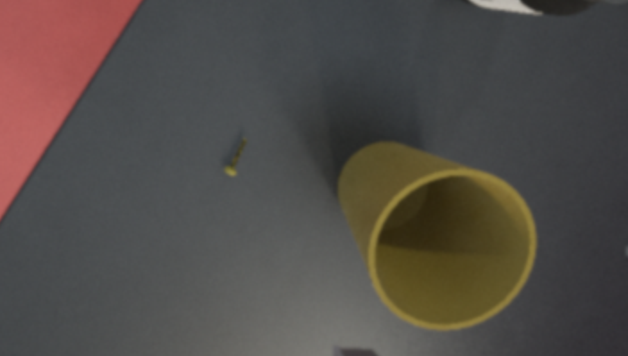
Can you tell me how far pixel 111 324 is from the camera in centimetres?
42.1

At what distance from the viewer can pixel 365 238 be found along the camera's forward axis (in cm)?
34.8

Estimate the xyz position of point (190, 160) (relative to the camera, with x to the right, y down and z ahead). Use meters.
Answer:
(-0.079, -0.011, 0.398)

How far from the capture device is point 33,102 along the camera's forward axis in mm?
1005

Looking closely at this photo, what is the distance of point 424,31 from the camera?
1.346 ft

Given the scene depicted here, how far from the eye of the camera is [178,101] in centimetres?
38.4

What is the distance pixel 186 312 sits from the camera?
1.416ft

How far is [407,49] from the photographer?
411 mm

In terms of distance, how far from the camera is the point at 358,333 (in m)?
0.469

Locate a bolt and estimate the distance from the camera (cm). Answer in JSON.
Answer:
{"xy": [231, 169], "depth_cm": 40.2}

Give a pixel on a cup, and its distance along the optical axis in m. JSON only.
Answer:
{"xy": [435, 235], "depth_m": 0.424}
